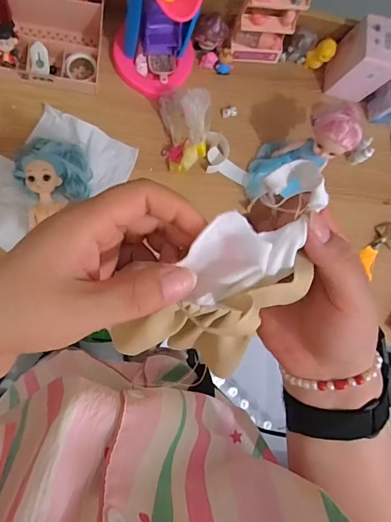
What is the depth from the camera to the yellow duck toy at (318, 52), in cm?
71.9
